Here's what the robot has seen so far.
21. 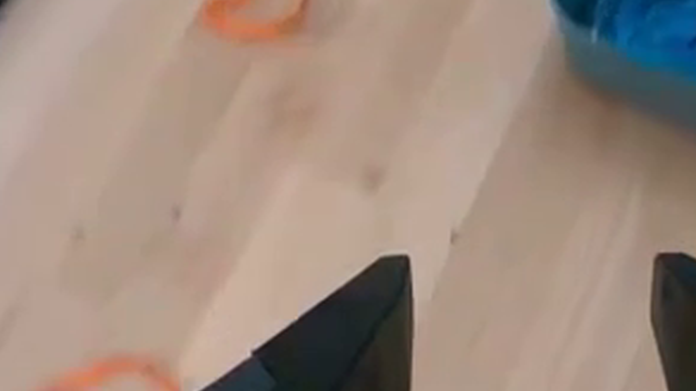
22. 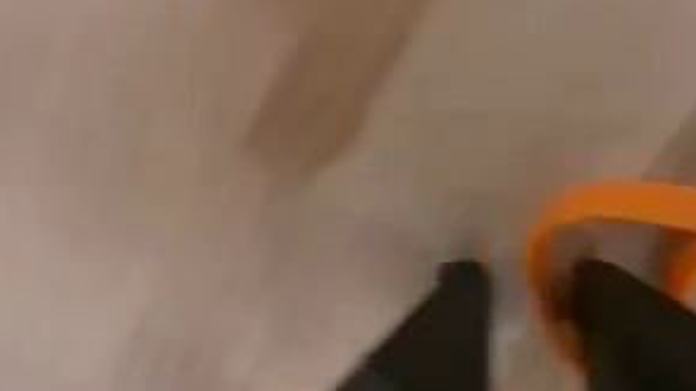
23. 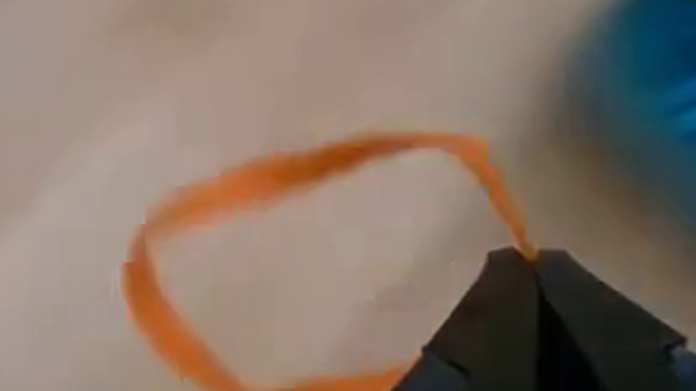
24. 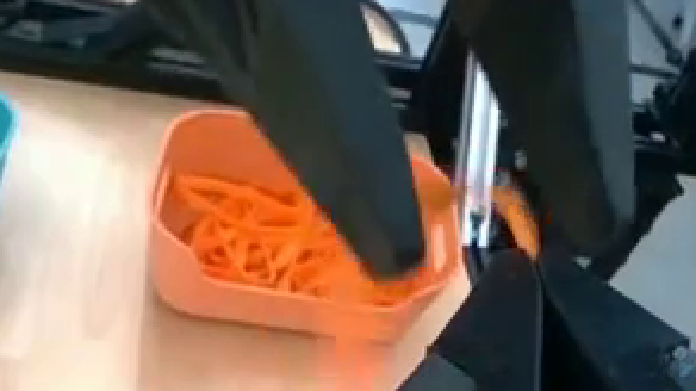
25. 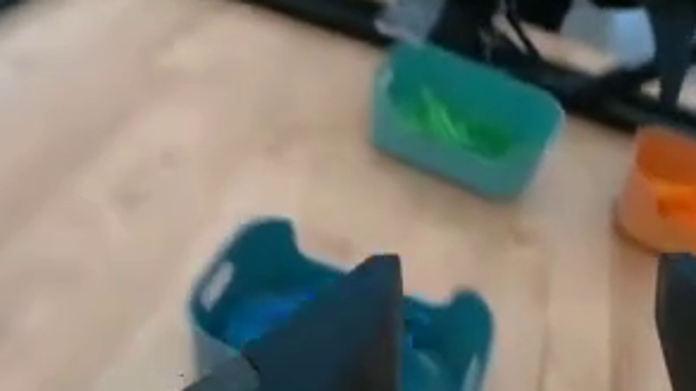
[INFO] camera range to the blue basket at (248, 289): 462 millimeters.
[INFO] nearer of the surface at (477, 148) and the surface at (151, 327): The surface at (151, 327).
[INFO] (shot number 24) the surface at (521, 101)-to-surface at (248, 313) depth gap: 259 millimeters.
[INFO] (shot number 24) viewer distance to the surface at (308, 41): 102 millimeters.
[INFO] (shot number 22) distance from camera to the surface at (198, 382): 116 millimeters.
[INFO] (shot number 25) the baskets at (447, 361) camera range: 463 millimeters.
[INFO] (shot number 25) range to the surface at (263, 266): 463 millimeters.
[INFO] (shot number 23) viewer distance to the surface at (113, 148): 232 millimeters.
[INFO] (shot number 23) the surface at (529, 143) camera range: 258 millimeters.
